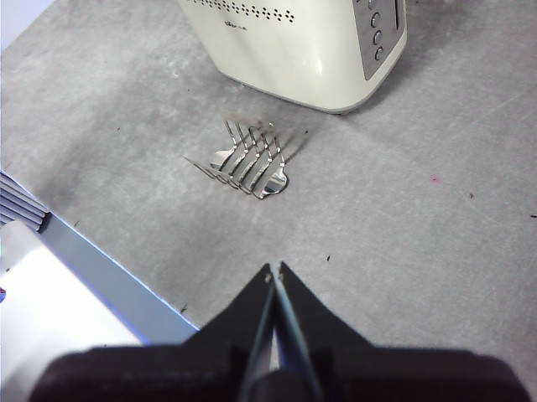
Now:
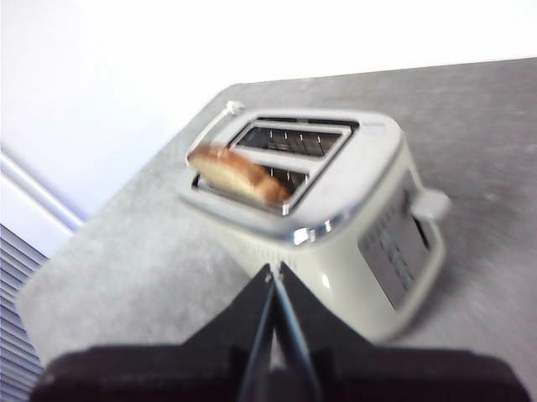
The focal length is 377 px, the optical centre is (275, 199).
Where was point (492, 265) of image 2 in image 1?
[443, 52]
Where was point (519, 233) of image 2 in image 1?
[468, 27]
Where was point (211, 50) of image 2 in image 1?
out of view
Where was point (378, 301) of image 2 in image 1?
[355, 64]
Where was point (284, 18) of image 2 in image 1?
out of view
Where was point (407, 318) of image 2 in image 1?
[372, 90]
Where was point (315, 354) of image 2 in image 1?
on the gripper
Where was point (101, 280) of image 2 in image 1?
[51, 91]
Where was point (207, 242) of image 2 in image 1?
[169, 51]
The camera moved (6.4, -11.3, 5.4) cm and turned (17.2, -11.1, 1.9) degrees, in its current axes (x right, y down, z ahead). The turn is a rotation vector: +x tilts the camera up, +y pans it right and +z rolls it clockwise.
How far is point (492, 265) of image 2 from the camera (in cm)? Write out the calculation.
Match in image 1: (443, 52)
Lens distortion: small
Corrected for the turn = (443, 52) rotated by (-17.2, 11.1, -1.9) degrees = (520, 157)
Disparity in y = 157 - 265 = -108 px
Pixels from centre = 157 - 199 = -42 px
Depth = (focal length * move down - pixels from centre * move ahead) / disparity = (377 * (-11.3) - (-42) * 5.4) / (-108) = (-4260.1 - (-226.8)) / (-108) = -4033.3 / (-108) = 37.3 cm
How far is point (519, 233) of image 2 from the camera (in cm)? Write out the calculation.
Match in image 1: (468, 27)
Lens distortion: small
Corrected for the turn = (468, 27) rotated by (-17.2, 11.1, -1.9) degrees = (543, 131)
Disparity in y = 131 - 233 = -102 px
Pixels from centre = 131 - 199 = -68 px
Depth = (focal length * move down - pixels from centre * move ahead) / disparity = (377 * (-11.3) - (-68) * 5.4) / (-102) = (-4260.1 - (-367.2)) / (-102) = -3892.9 / (-102) = 38.2 cm
